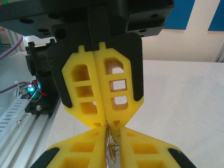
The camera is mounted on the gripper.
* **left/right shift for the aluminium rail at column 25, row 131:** left: 191 mm
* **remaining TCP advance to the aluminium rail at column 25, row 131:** 149 mm
